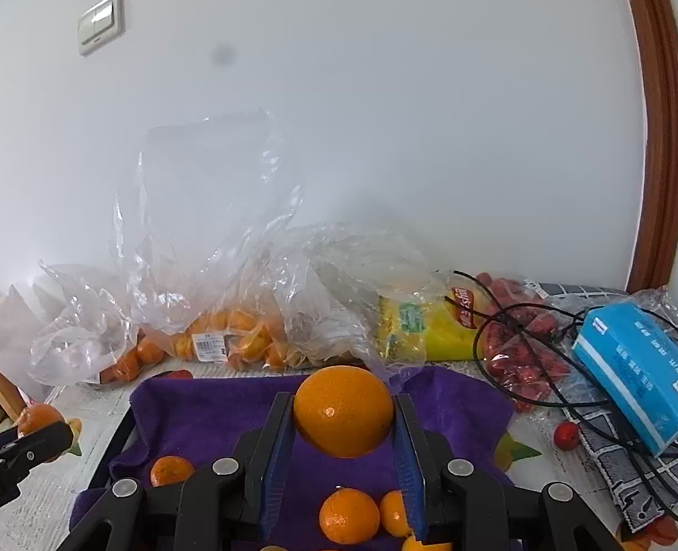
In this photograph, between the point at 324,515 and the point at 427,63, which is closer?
the point at 324,515

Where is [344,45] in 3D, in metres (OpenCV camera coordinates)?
(0.006, -0.276, 0.338)

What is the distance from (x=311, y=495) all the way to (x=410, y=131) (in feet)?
1.300

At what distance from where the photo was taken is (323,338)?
0.366 meters

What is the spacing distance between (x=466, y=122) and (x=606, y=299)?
1.018 ft

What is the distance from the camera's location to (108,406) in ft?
1.115

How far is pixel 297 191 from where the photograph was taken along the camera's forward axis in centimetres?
29.1

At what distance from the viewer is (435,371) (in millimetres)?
296

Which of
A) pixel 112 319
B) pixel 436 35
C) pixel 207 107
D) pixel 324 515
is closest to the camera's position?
pixel 324 515

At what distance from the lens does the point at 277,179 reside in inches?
11.68

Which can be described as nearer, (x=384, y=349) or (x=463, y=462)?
(x=463, y=462)

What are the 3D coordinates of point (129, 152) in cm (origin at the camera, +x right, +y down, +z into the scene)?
(-30.0, -18.7, 40.1)

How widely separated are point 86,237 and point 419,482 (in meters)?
0.611

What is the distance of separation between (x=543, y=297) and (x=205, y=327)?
418 millimetres

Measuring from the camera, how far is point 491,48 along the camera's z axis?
1.049 ft

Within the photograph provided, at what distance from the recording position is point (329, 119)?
1.249ft

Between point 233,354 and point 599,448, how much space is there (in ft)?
1.291

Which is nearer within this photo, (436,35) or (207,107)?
(436,35)

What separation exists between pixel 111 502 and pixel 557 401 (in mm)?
328

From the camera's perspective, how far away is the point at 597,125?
337 millimetres

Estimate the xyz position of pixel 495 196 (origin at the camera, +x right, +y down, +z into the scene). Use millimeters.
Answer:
(204, -108, 404)

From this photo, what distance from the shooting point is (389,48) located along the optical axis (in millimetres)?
335

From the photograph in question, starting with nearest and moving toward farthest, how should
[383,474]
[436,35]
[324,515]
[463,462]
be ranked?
1. [463,462]
2. [324,515]
3. [383,474]
4. [436,35]
